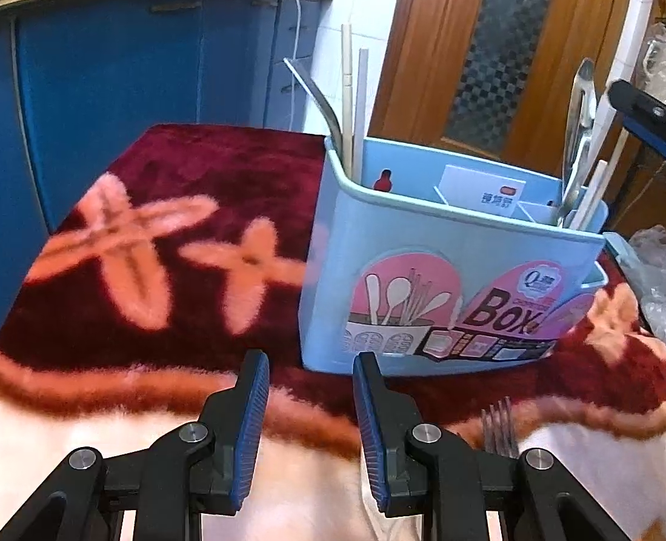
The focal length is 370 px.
Prompt: Tell me if the light blue utensil box seen at (449, 274) is farther away than the fork seen at (498, 429).
Response: no

Prompt: How distant is the light blue utensil box seen at (449, 274) from the surface at (296, 203)? No need to be exact.
Response: 0.19 m

Prompt: Could you estimate how far the surface at (223, 369) is from the camera? No need to be exact.
Response: 0.19 m

